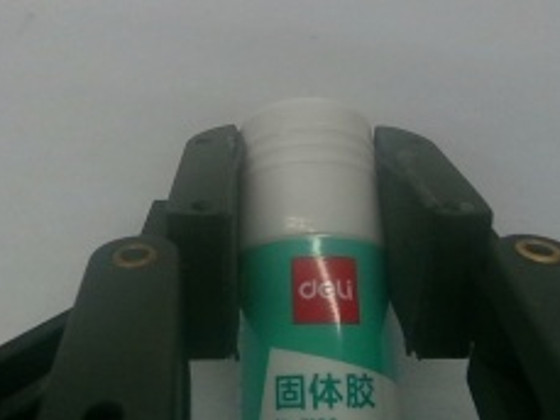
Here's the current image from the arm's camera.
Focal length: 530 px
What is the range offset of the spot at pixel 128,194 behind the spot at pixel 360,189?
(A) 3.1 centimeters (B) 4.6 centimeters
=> A
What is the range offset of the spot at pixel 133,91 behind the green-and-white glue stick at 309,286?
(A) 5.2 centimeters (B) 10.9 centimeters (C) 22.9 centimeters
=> A
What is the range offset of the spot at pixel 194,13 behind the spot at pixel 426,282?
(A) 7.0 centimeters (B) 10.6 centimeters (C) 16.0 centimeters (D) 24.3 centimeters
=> A
